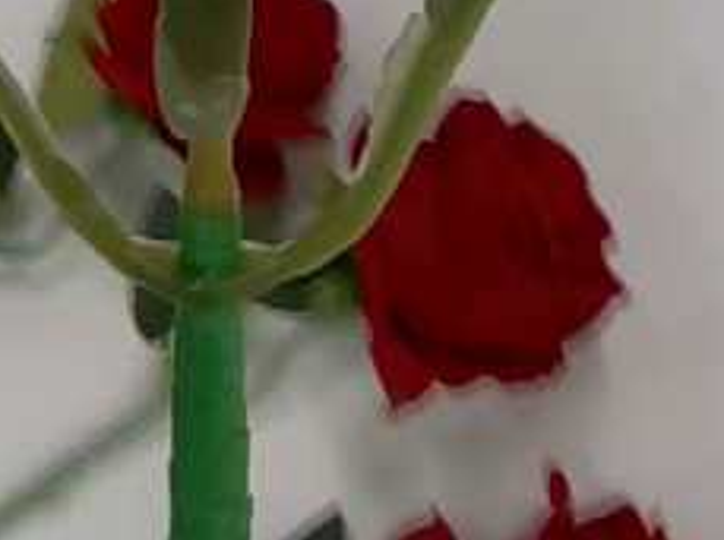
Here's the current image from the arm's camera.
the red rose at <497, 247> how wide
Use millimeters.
71 mm
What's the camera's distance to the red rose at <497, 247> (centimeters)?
32.8 cm
